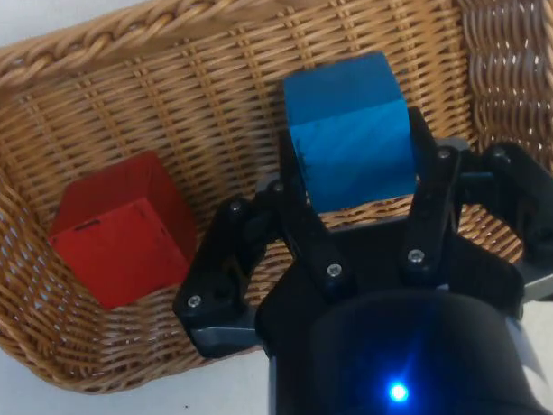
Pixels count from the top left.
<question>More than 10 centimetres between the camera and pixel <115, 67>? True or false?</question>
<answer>true</answer>
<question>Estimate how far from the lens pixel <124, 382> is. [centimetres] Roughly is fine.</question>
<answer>31 centimetres or so.</answer>
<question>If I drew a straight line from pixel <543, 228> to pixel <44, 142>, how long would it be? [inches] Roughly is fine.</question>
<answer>Looks like 9 inches.</answer>
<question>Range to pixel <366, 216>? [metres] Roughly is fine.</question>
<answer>Pixel <366, 216> sits about 0.32 metres away.</answer>
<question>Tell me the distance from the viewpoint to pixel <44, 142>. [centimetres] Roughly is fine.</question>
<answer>I'd estimate 28 centimetres.</answer>
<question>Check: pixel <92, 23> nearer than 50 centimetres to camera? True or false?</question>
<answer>true</answer>
